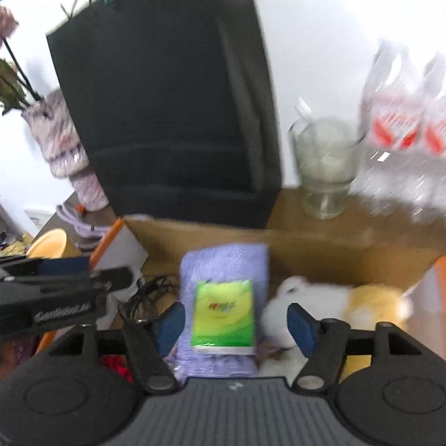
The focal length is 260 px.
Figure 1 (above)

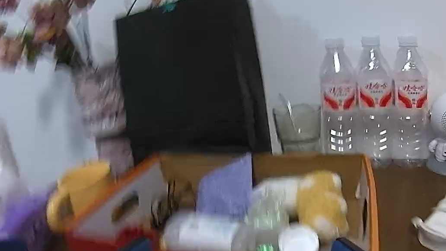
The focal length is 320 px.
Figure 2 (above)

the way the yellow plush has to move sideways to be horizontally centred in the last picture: left.
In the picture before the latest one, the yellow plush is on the right.
